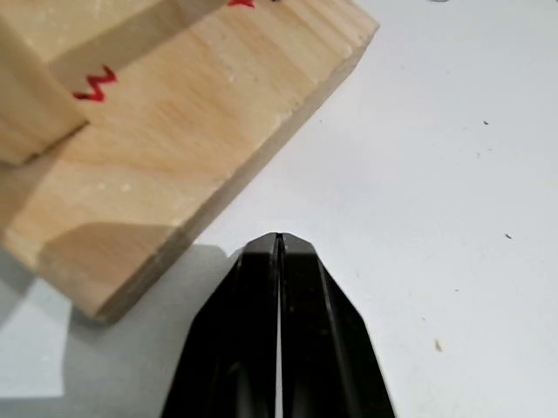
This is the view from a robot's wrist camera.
Q1. Find the depth of the point at x=84, y=210. Use inches.
A1. 2.9

Q2. How far off is the point at x=334, y=209 from whoever took this picture? Use inches.
A2. 4.2

Q3. Where along the depth axis is the point at x=40, y=19, counting from the camera? Use inches.
A3. 3.2

Q4. does the camera sit more than 1 in from the point at x=89, y=127
A4. Yes.

Q5. What depth does the camera see the point at x=439, y=310 at? Use inches.
A5. 4.0

Q6. What's the distance from my viewpoint to the point at x=187, y=156? Use inches.
A6. 3.4

Q7. Give me the depth of the point at x=514, y=270. Use inches.
A7. 4.6

Q8. Give an estimate of the distance between the point at x=40, y=19 and the point at x=89, y=127. Use inches.
A8. 1.5

